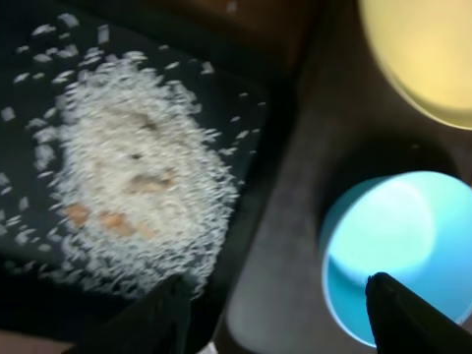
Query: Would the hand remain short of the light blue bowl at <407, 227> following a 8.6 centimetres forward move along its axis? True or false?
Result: True
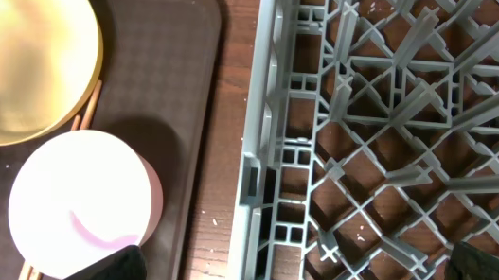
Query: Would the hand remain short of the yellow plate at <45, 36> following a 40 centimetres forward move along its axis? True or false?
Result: False
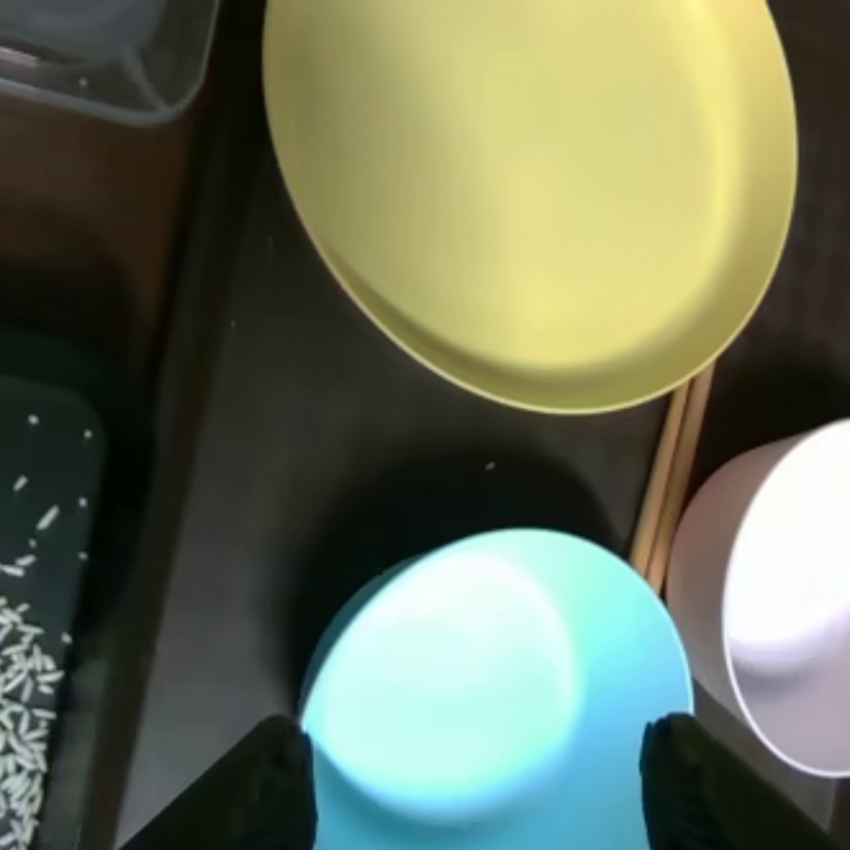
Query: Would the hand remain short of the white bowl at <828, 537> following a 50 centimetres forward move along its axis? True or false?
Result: False
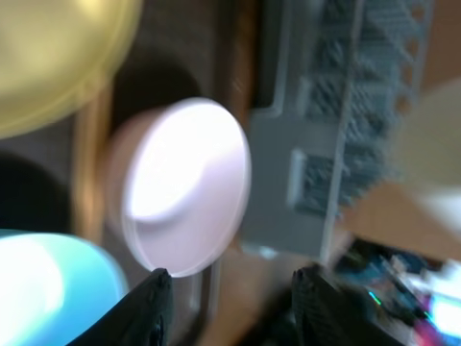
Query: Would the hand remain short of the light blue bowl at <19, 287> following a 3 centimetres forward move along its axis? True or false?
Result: True
